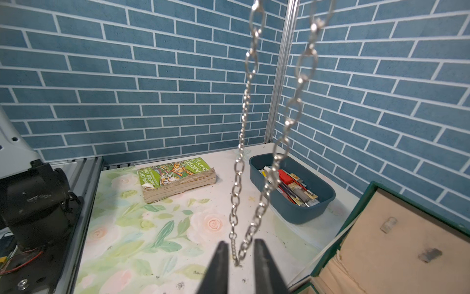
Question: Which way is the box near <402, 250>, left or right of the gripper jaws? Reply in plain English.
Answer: With the gripper as reference, the box near <402, 250> sits to the right.

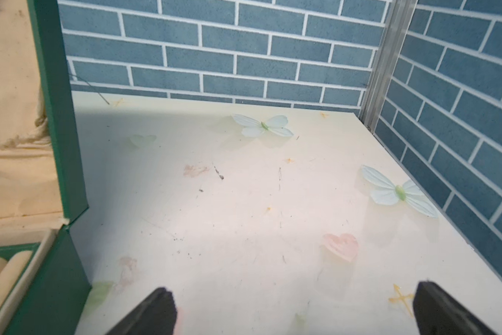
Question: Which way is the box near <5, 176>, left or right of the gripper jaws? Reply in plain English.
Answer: With the gripper as reference, the box near <5, 176> sits to the left.

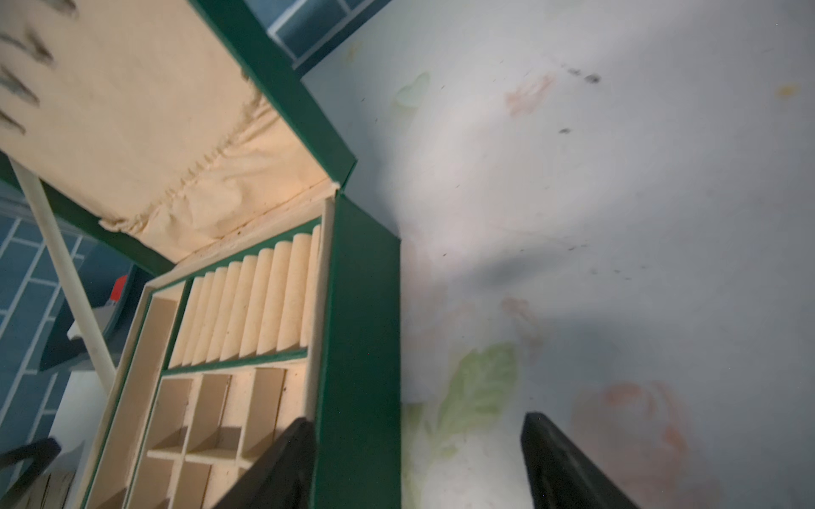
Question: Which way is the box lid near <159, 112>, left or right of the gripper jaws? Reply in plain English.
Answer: With the gripper as reference, the box lid near <159, 112> sits to the left.

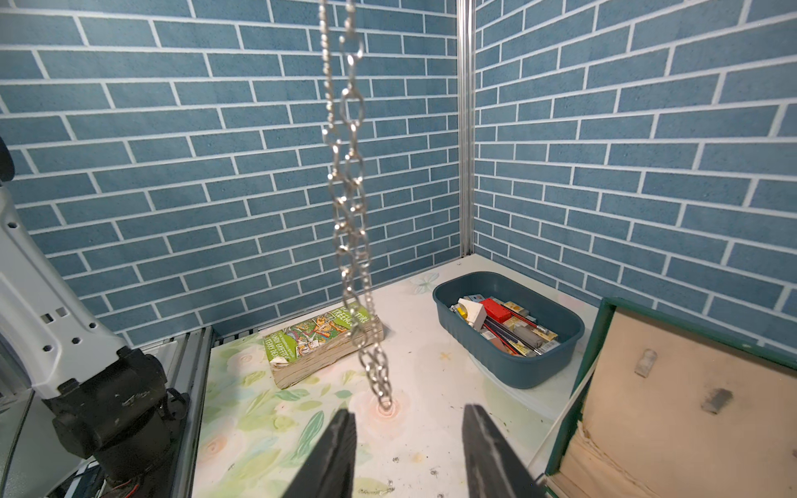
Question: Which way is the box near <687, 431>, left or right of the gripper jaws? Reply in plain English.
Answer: With the gripper as reference, the box near <687, 431> sits to the right.

